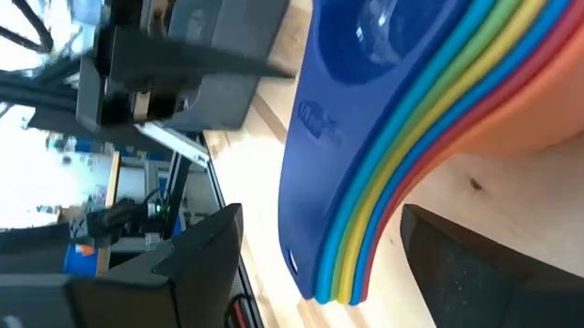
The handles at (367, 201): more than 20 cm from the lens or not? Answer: no
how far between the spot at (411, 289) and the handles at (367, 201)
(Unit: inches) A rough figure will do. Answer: 3 in
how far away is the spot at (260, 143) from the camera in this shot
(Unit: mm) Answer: 312 mm
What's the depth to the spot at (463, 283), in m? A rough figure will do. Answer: 0.07 m
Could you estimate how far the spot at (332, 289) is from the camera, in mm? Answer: 101 mm
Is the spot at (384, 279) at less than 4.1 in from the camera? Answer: no
